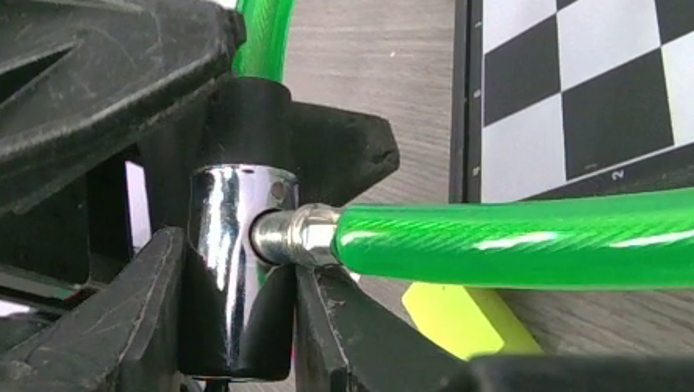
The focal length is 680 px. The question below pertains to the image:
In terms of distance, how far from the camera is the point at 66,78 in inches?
4.81

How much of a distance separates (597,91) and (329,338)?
17.3 centimetres

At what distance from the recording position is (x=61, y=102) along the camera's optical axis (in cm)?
12.0

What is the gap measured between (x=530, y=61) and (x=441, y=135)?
2.70 inches

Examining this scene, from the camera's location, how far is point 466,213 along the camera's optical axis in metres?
0.100

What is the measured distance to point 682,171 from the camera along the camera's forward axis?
0.201m

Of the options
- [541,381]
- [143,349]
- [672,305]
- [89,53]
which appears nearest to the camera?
[541,381]

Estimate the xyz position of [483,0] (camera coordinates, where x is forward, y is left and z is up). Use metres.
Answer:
(0.298, -0.057, 0.084)

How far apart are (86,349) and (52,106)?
0.193 ft

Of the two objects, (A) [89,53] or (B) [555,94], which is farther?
(B) [555,94]

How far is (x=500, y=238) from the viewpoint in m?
0.093

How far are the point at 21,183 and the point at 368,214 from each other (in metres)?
0.066

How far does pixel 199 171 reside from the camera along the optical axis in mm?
128

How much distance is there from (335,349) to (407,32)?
31.5cm

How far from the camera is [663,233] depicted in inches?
3.22

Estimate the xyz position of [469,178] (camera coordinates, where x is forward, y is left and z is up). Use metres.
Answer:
(0.268, -0.046, 0.007)

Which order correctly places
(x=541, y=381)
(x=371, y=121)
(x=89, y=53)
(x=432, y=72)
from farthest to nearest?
1. (x=432, y=72)
2. (x=371, y=121)
3. (x=89, y=53)
4. (x=541, y=381)

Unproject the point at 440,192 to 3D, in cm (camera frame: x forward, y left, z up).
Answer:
(31.0, -4.0, 0.2)

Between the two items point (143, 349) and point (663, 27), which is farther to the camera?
point (663, 27)

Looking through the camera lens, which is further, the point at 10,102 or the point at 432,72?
the point at 432,72

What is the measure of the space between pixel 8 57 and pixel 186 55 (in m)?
0.054

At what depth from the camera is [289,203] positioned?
129 millimetres

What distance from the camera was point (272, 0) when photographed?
14.0cm
